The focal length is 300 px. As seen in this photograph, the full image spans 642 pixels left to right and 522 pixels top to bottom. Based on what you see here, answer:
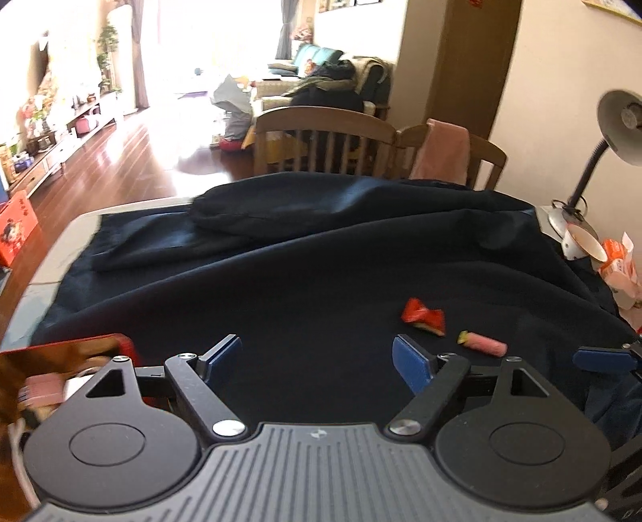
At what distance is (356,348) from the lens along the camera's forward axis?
0.939 ft

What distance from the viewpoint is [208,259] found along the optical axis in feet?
1.159

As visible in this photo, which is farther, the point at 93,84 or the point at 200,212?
the point at 93,84

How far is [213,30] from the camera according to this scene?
9.808 ft

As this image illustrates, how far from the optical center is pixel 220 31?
302.3cm

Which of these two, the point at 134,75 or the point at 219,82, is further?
the point at 134,75

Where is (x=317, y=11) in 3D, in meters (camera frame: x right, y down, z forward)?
(0.009, -3.386, 2.913)

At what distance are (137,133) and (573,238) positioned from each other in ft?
12.079

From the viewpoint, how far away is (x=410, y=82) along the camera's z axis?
162.1 cm

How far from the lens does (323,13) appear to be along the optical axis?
8.815 feet

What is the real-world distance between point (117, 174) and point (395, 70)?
2249 millimetres

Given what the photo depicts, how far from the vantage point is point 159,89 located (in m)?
3.284

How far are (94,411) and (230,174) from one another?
7.149ft

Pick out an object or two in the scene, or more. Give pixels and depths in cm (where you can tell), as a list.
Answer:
- orange packet (620, 265)
- dark cloth (301, 281): 31.7 cm
- white cup (584, 241)
- pink towel (443, 151): 84.3 cm
- desk lamp (614, 129)
- pink wrapped candy (484, 344): 28.2 cm

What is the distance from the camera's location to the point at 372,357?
11.03 inches

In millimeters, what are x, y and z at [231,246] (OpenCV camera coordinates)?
(-106, -26, 365)

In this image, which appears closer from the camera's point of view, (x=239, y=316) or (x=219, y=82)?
(x=239, y=316)

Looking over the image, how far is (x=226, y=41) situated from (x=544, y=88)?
161.54 inches
